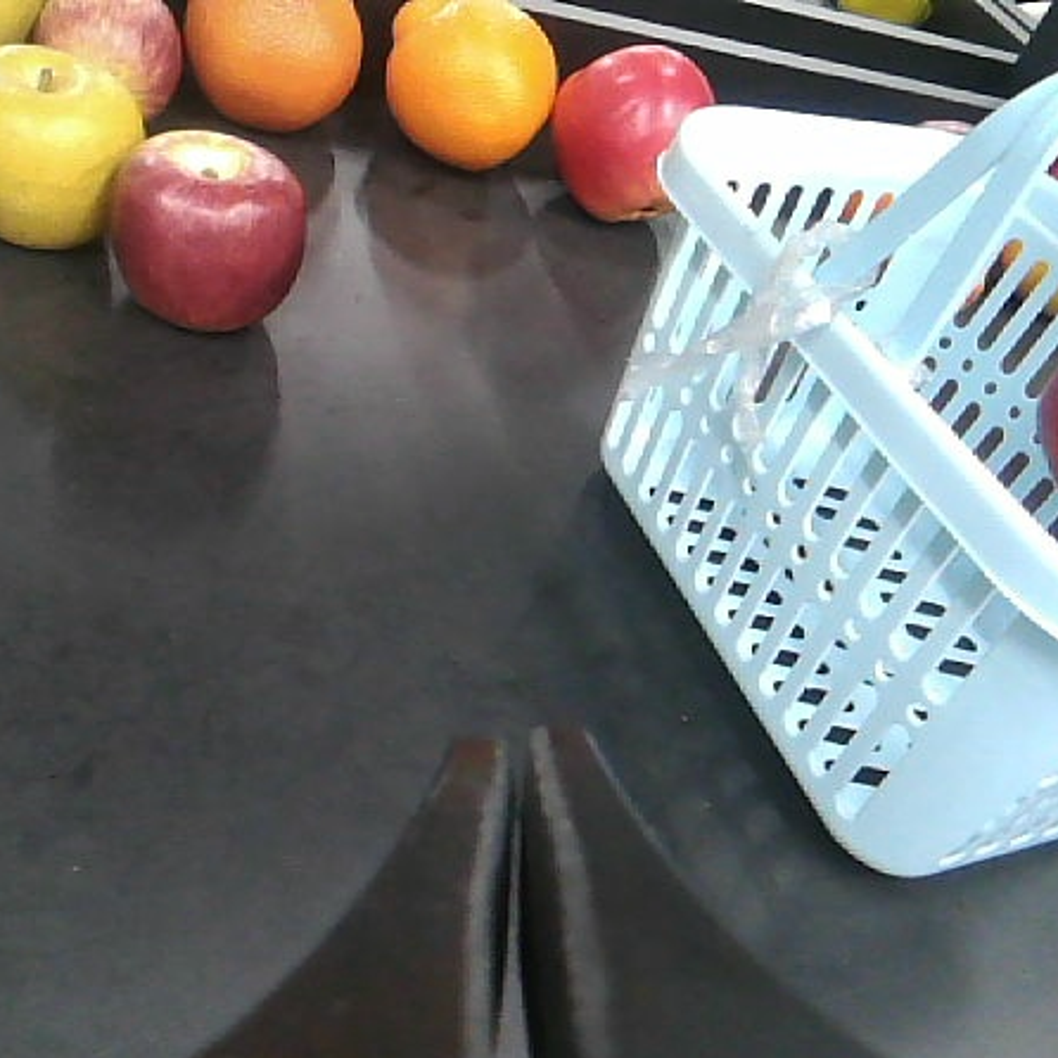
Operator: To reach the handle, does the red apple need to go left or right, judging by the image?
Robot: Right.
Operator: What horizontal direction, left or right, takes the basket located at [978, 682] to the red apple in this picture?
Robot: Left.
Operator: To reach the orange located at [271, 60], which way would the basket located at [978, 682] need to slide across the image, right or left?
Robot: Left.
Operator: Tell me if the basket located at [978, 682] is up or down from the orange located at [271, 60] in this photo.
Robot: Down.
Operator: From the basket located at [978, 682], which vertical direction in the image leads to the handle? Say up or down.
Robot: Up.
Operator: Camera-relative depth: does the handle move closer or farther to get to the red apple?
Robot: Farther.
Operator: Is the red apple too wide for a parallel gripper with a 3 cm stroke? Return a boolean.
Robot: True
